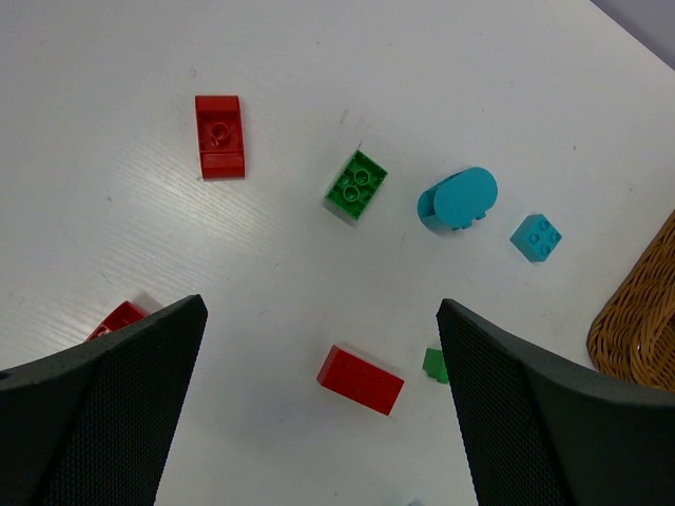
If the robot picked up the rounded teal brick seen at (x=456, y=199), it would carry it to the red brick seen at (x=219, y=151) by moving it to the left in the frame.
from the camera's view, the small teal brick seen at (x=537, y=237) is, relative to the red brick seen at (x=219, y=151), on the right.
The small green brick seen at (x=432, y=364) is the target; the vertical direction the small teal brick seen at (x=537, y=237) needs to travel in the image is down.
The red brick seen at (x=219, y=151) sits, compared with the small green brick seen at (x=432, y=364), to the left in the photo.
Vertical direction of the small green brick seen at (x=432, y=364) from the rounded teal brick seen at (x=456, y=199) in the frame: down
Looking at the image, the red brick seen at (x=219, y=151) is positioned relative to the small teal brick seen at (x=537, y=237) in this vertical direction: up.
